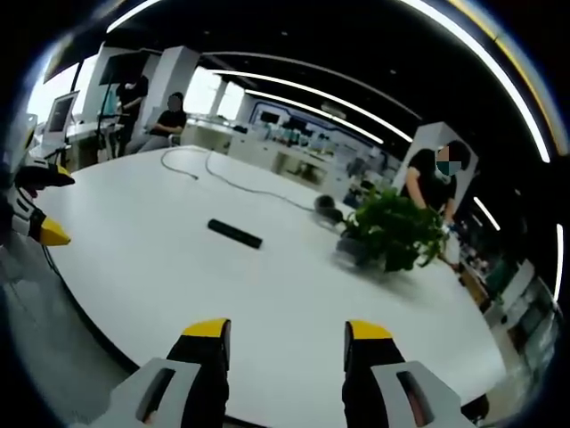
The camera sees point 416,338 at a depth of 0.355 m.
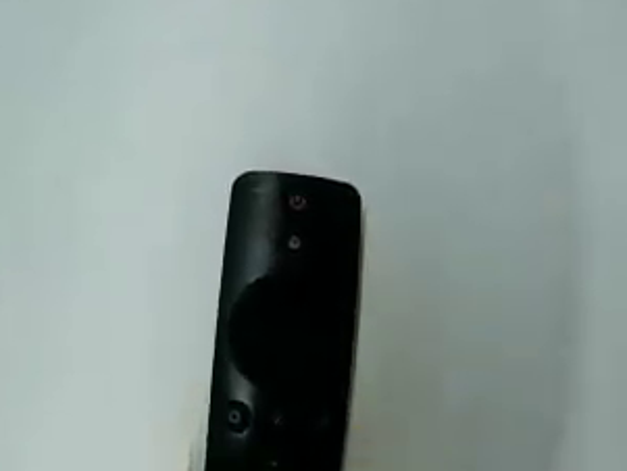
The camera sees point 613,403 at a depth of 0.133 m.
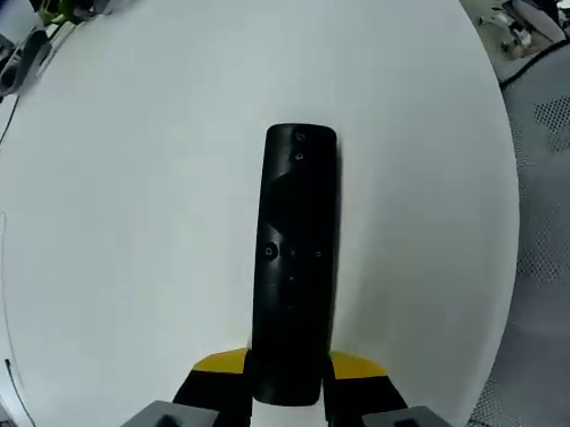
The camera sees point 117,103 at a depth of 0.152 m.
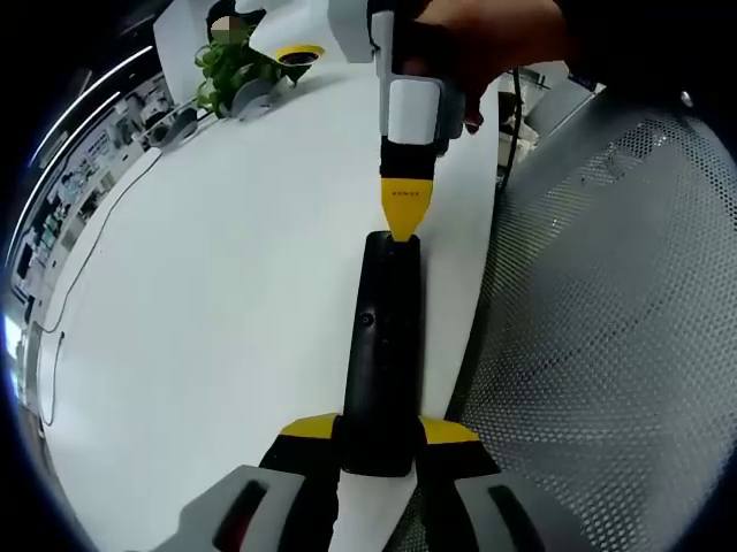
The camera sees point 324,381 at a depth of 0.132 m.
